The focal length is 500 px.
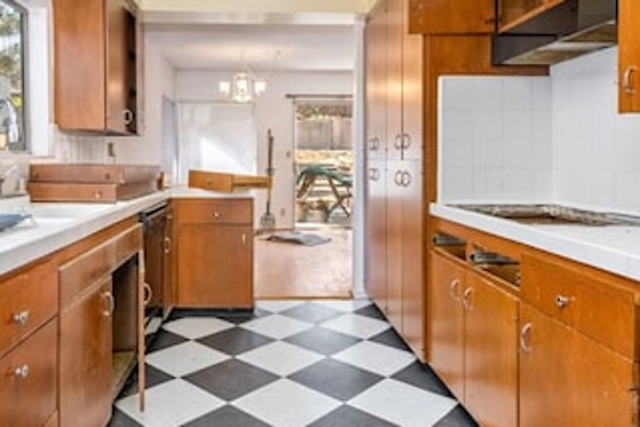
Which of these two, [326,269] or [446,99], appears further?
[326,269]

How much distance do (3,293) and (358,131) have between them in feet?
9.98

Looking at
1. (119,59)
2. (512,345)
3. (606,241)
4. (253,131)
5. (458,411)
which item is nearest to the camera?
(606,241)

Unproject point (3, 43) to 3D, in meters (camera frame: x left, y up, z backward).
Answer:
(1.62, 0.87, -2.26)

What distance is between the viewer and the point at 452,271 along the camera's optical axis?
2.27 metres

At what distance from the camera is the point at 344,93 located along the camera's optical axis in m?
6.88

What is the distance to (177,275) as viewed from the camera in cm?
334

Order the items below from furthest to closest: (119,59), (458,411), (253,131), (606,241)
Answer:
(253,131) → (119,59) → (458,411) → (606,241)

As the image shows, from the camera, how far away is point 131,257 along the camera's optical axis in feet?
7.39

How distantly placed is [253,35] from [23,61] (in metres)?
2.59

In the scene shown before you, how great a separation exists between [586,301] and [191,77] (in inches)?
237

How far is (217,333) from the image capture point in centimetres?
303

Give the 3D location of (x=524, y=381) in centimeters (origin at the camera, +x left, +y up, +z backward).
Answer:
(-63, -52, -173)

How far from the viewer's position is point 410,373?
8.61 ft

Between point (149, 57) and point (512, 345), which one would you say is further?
point (149, 57)

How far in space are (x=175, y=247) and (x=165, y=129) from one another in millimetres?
3088

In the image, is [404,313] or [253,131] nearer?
[404,313]

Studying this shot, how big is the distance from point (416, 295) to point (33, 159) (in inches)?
82.6

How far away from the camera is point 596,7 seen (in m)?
1.84

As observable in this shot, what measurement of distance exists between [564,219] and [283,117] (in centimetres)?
532

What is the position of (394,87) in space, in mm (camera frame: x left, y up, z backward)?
(-416, 765, -2957)

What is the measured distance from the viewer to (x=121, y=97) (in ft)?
9.69

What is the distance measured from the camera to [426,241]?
8.58ft
